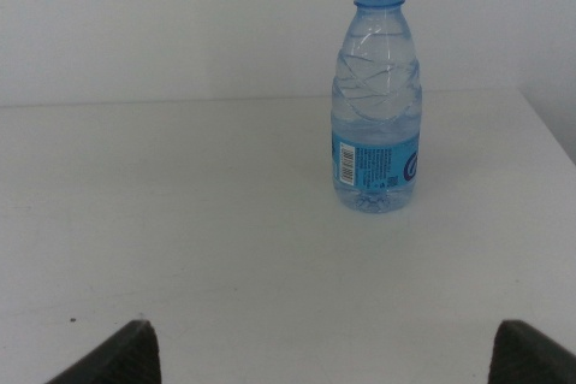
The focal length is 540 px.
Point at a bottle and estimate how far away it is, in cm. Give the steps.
Location: (376, 88)
Edge pixels: (332, 106), (421, 106)
Apparent size = 421 - 332 = 89 px
Actual size: about 6.2 cm
Distance from the camera = focal length * actual size / apparent size = 540 * 6.2 / 89 = 37.6 cm
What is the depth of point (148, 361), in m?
0.109
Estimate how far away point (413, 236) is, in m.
0.401
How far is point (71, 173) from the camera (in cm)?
49.4
